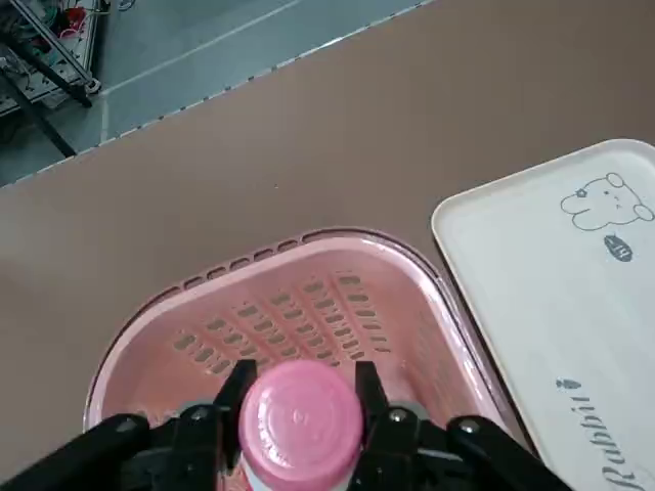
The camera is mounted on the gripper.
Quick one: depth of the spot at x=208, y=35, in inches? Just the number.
83.4
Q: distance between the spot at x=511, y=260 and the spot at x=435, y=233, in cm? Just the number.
7.3
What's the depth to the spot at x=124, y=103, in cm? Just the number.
200.2
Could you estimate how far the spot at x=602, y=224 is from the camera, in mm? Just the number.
357
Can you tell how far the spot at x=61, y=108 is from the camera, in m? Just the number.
2.137
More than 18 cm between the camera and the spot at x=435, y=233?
yes
